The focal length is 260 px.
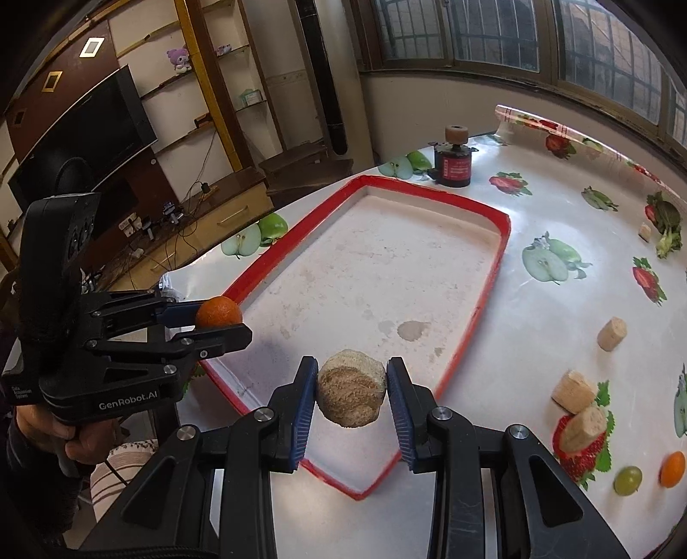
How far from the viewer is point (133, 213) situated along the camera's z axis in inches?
55.75

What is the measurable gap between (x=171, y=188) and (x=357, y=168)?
1.467 metres

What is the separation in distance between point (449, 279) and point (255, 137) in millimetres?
2055

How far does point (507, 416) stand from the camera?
0.503ft

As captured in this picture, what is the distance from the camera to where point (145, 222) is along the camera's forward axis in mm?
1391

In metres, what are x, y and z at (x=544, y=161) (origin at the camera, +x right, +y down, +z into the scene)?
(0.399, -0.278, 0.382)

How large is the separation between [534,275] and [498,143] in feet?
1.276

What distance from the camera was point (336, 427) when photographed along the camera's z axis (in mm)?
174

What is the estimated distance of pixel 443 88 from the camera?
1.148m

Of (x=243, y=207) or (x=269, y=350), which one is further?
(x=243, y=207)

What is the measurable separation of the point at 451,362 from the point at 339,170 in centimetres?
111.1

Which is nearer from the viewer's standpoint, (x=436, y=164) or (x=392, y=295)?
(x=392, y=295)

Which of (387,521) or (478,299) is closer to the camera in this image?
(387,521)

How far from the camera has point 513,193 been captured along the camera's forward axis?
0.320 meters

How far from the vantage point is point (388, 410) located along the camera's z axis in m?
0.176

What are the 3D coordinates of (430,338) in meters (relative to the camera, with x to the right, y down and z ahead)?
(0.065, 0.034, 0.206)

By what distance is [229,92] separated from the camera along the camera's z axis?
1.337 metres
